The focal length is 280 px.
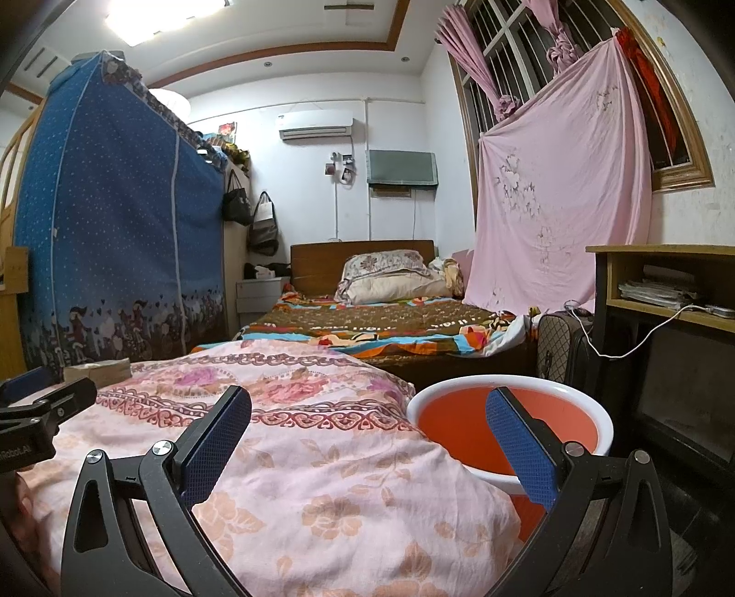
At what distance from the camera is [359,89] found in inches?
101.08

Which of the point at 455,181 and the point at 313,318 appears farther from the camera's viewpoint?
the point at 455,181

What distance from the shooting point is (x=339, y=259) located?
269.8 cm

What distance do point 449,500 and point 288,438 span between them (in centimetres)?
12.7

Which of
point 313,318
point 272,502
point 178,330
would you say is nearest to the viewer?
point 272,502

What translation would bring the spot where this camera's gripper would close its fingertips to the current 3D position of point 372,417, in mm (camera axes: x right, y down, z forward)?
(5, 57, 98)

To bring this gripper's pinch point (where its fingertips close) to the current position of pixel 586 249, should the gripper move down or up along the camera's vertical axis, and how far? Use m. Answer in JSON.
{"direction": "up", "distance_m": 0.185}

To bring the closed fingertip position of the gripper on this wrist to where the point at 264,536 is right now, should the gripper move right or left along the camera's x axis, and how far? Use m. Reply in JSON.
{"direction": "left", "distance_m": 0.055}

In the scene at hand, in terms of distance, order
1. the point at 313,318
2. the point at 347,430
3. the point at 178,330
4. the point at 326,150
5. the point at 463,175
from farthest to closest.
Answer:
the point at 326,150, the point at 463,175, the point at 313,318, the point at 178,330, the point at 347,430

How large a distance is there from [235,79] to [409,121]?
219.8 cm

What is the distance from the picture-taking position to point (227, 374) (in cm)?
36.3

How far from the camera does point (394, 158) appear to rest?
8.665 feet

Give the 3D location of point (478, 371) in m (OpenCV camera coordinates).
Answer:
(0.352, 0.201, 0.807)

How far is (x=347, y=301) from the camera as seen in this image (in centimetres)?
219.6

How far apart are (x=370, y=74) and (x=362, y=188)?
5.207ft

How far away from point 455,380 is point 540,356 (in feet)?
1.913

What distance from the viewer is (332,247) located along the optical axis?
2.699 metres

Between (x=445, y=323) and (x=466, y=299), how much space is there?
2.548 ft

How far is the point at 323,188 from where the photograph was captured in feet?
8.850

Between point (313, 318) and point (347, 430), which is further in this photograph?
point (313, 318)

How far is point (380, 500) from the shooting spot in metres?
0.142

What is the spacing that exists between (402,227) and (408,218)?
0.366ft

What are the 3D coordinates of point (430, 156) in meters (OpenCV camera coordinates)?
(0.696, -1.596, 2.650)

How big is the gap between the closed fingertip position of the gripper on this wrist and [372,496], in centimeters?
8.1

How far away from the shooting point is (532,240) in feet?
4.231

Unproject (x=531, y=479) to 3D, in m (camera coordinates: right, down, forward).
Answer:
(0.053, 0.055, 0.066)

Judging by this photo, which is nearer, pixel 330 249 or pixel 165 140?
pixel 165 140
